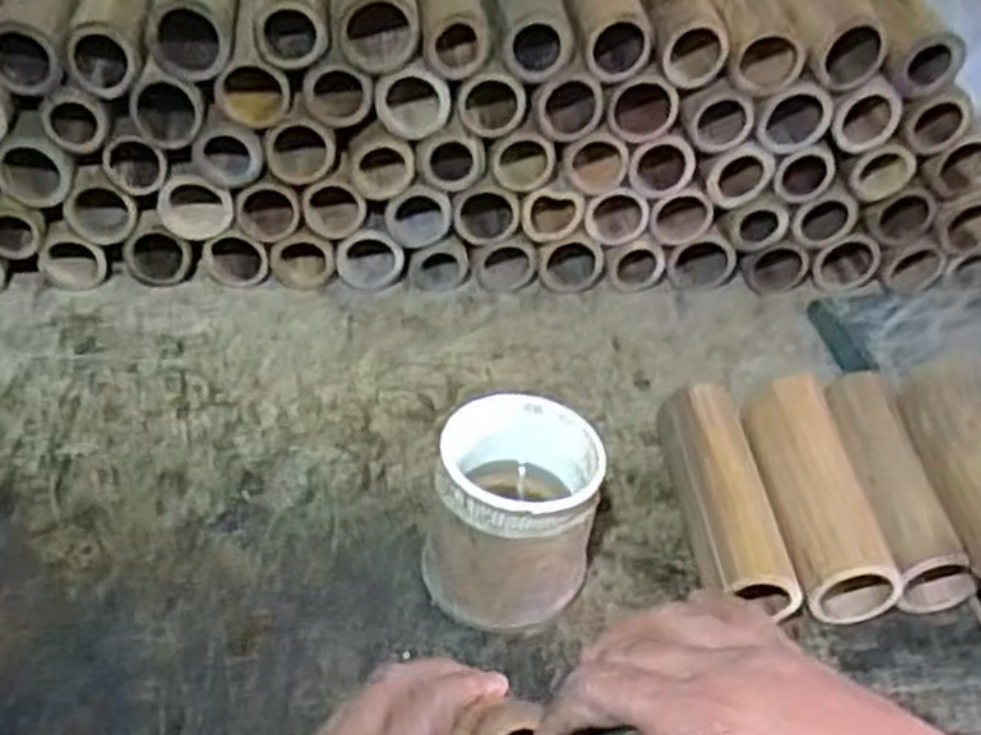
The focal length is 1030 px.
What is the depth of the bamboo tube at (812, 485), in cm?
70.6
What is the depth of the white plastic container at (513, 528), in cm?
64.5
